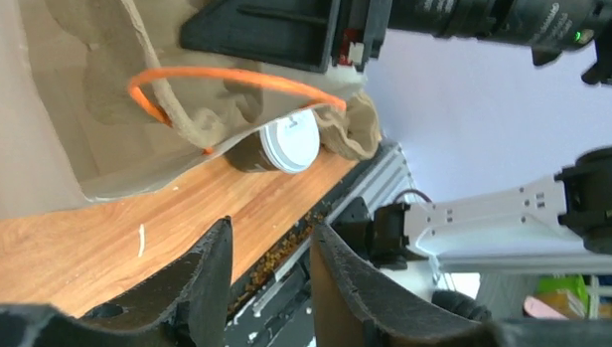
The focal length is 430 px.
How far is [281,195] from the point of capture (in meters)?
0.618

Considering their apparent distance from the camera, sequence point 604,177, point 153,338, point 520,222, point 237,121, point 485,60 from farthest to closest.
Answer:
point 485,60 > point 520,222 > point 604,177 > point 237,121 > point 153,338

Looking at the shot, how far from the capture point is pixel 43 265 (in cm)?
36.0

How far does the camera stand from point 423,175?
0.930m

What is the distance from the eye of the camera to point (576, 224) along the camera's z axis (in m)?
0.423

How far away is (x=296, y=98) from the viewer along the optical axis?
0.667 ft

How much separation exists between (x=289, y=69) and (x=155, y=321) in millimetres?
173

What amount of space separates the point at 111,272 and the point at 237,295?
18.0cm

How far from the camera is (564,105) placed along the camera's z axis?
2.419 ft

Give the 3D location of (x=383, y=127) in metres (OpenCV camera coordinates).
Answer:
(0.163, -0.097, 0.925)

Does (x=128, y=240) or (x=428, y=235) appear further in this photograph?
(x=428, y=235)

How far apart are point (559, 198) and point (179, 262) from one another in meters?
0.446

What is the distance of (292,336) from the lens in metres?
0.582

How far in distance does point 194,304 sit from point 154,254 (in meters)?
0.402

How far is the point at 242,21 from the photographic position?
0.699ft

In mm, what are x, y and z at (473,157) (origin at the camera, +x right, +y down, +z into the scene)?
(322, -31, 857)

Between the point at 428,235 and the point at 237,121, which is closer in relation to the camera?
the point at 237,121

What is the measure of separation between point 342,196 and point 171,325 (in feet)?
2.263

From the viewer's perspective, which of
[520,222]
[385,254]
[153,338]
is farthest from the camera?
[385,254]

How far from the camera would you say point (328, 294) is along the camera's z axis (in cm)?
10.0

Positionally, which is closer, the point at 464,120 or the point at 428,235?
the point at 428,235

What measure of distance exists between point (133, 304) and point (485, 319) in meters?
0.863

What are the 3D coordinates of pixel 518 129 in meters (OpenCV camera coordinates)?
(0.376, -0.078, 0.791)
